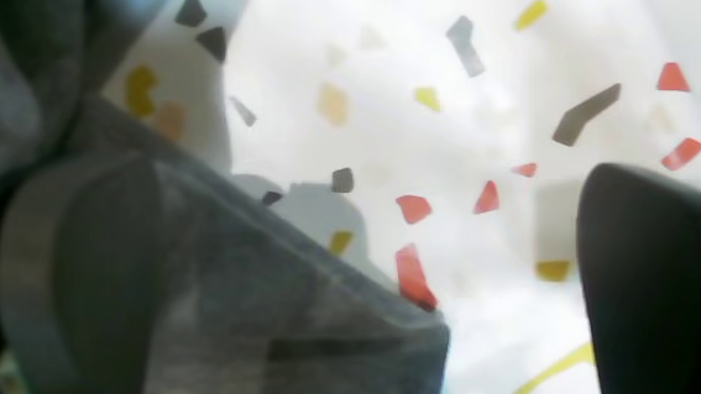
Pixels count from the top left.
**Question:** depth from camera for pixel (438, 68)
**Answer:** 17.9 cm

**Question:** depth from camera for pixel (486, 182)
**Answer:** 18.2 cm

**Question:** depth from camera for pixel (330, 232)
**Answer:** 18.5 cm

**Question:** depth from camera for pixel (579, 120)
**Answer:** 17.6 cm

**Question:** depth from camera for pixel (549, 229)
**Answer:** 18.2 cm

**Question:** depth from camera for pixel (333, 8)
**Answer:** 17.8 cm

